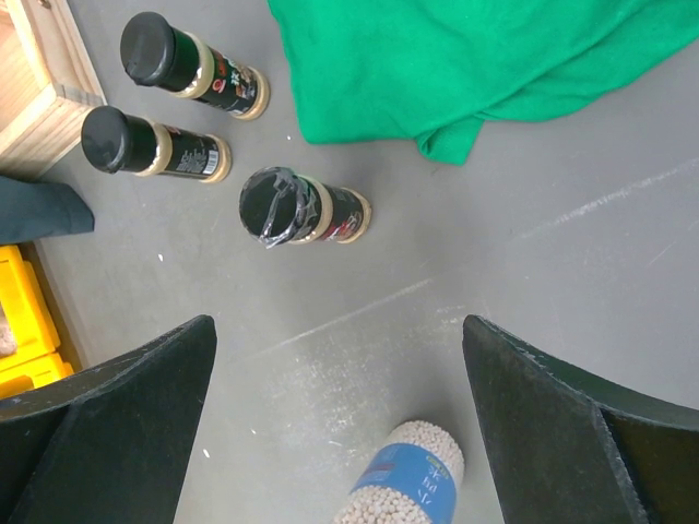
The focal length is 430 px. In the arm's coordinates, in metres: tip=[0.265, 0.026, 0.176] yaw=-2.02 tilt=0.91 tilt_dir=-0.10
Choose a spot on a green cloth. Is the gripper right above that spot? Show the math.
Green cloth: pixel (421, 70)
Where the gripper would land: (437, 287)
Gap right in the image ≈ -0.006 m
Gap up in the image ≈ 0.141 m
Image right, in the arm's axes = (cos(yaw), sin(yaw)) = (cos(-2.02), sin(-2.02)) = (-0.434, -0.901)
Image up, in the arm's axes = (-sin(yaw), cos(yaw)) = (0.901, -0.434)
Move = gap right × image right + gap up × image up = -0.006 × (-0.434, -0.901) + 0.141 × (0.901, -0.434) = (0.130, -0.056) m
New position = tip + move = (0.265, 0.026) + (0.130, -0.056) = (0.395, -0.030) m
Length of the move = √(0.130² + (-0.056)²) = 0.142 m
Lined up (within 0.02 m)? 0.142 ≥ 0.02, so no
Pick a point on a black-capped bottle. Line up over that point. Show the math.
Black-capped bottle: pixel (164, 57)
Where the gripper would land: (437, 287)
Gap right in the image ≈ -0.133 m
Gap up in the image ≈ 0.136 m
Image right, in the arm's axes = (cos(yaw), sin(yaw)) = (cos(-2.02), sin(-2.02)) = (-0.434, -0.901)
Image up, in the arm's axes = (-sin(yaw), cos(yaw)) = (0.901, -0.434)
Move = gap right × image right + gap up × image up = -0.133 × (-0.434, -0.901) + 0.136 × (0.901, -0.434) = (0.180, 0.061) m
New position = tip + move = (0.265, 0.026) + (0.180, 0.061) = (0.445, 0.087) m
Length of the move = √(0.180² + 0.061²) = 0.190 m
Lined up already (within 0.02 m)? 0.190 ≥ 0.02, so no
